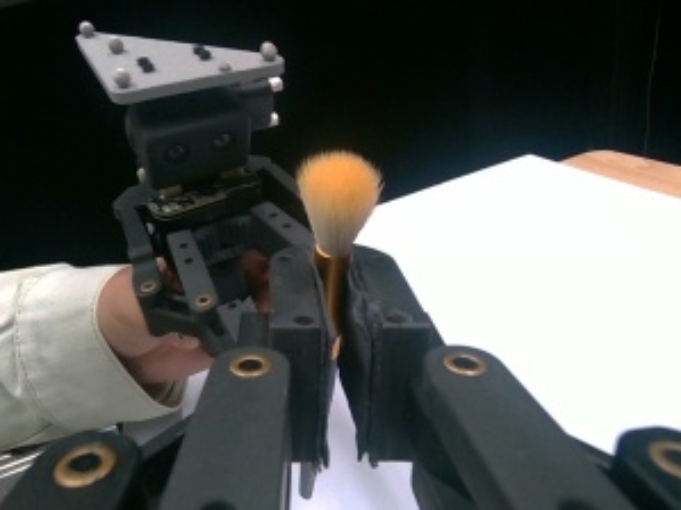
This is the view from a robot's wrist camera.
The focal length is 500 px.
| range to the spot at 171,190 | 202 millimetres |
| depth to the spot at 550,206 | 514 millimetres |
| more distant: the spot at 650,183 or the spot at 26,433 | the spot at 650,183 |
